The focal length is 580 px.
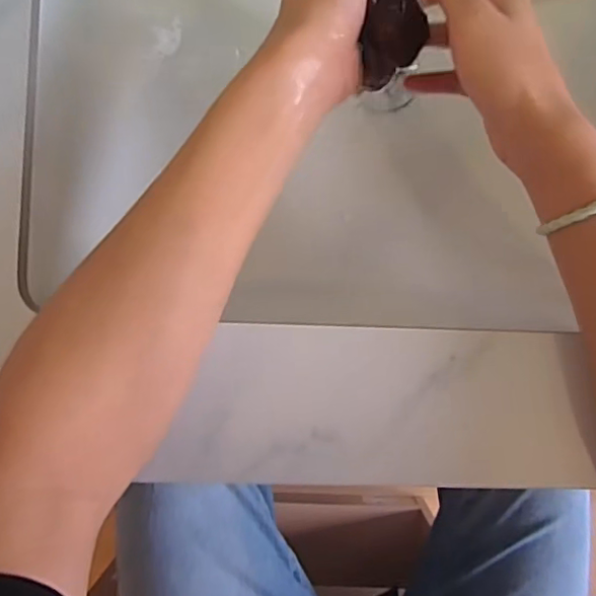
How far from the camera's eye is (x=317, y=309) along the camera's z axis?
404 mm

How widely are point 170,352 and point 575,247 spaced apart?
21.9 cm

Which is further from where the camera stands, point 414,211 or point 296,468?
point 414,211

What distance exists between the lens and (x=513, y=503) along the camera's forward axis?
1.956 ft

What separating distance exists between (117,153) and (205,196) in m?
0.154

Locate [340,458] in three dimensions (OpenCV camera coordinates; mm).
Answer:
(25, 93, 340)

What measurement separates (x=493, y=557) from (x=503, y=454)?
315 mm

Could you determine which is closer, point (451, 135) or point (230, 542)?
point (451, 135)

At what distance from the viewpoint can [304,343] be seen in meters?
0.344

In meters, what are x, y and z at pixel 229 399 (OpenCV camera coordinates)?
(-0.039, 0.058, 0.342)

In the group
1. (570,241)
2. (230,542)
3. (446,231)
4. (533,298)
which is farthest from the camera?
(230,542)

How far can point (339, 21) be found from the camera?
12.11 inches

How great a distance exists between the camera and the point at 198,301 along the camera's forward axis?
30.7 centimetres

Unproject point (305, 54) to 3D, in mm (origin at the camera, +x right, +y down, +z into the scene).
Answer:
(4, -128, 303)

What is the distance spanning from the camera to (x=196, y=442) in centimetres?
33.8

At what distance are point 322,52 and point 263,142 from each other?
0.194 feet

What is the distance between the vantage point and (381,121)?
1.564 feet

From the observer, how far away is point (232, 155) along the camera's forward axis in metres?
0.304

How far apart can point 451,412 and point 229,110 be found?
211 mm

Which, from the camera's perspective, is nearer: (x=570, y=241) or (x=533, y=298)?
(x=570, y=241)

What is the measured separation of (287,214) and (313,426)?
0.575 ft

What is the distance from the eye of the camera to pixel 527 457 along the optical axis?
1.115ft

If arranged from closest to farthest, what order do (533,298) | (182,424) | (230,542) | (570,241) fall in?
1. (570,241)
2. (182,424)
3. (533,298)
4. (230,542)
